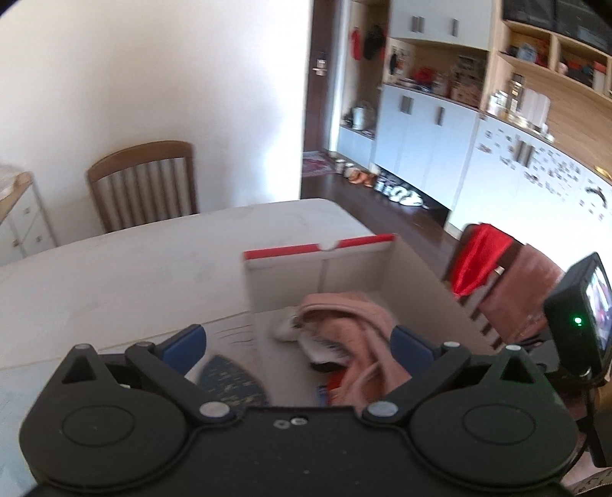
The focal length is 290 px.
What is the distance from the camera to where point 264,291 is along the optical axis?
35.2 cm

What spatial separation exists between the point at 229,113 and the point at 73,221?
86.4 cm

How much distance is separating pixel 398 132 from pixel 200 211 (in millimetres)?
1809

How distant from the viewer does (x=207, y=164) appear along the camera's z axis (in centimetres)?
118.5

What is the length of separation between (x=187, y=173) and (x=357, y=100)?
2.46 metres

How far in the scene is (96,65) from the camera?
67.4cm

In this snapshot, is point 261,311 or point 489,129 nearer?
point 261,311

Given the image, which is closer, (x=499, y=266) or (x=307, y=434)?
(x=307, y=434)

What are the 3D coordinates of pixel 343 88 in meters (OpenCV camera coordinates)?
(0.445, -1.830, 2.620)

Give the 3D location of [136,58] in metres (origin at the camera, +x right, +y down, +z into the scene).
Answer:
(-0.636, -0.780, 0.748)

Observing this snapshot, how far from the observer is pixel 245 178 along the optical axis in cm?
131.7

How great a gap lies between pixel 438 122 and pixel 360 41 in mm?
1419

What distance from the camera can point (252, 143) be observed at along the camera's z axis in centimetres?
122.3

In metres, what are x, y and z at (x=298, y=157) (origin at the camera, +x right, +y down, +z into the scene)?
(-0.013, -0.521, 1.372)

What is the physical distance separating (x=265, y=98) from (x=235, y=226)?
858mm

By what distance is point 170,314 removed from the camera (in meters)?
0.38

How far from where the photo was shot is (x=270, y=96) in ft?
3.66

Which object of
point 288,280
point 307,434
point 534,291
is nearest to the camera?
point 307,434

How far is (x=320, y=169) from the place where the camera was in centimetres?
280.7

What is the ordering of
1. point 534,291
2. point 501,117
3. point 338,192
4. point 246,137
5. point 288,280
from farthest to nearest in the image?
point 338,192 > point 501,117 > point 246,137 > point 534,291 > point 288,280

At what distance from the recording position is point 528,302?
1.612ft

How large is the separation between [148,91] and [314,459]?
124.0 centimetres

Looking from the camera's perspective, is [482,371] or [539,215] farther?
[539,215]
